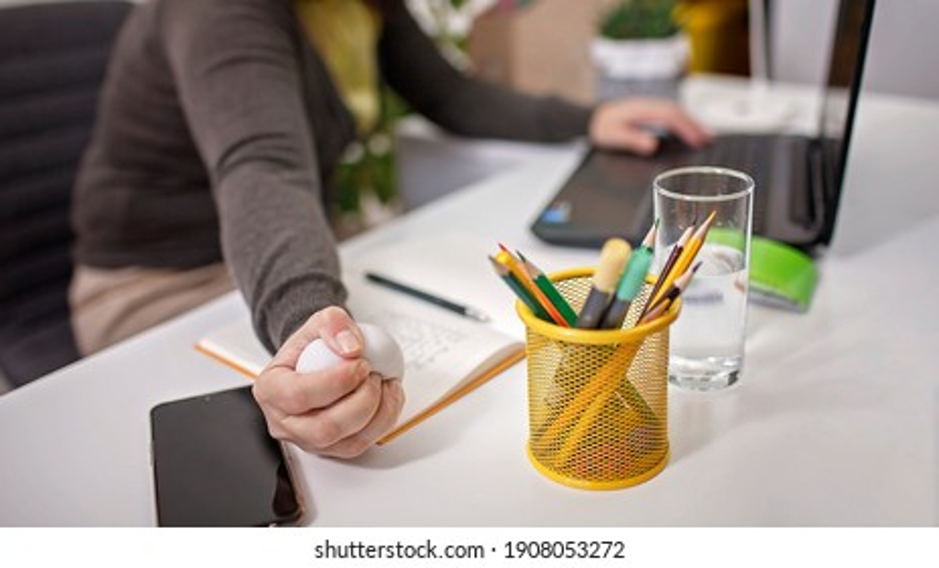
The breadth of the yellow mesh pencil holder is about 2.9 inches.
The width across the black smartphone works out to 3.1 inches.
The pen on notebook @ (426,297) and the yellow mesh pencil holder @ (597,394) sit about 9.5 inches from each other.
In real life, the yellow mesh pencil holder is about 4.5 inches long.
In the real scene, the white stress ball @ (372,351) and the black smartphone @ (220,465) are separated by 4.1 inches, point to point.
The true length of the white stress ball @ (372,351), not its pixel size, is 2.1 inches.
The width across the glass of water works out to 2.1 inches.
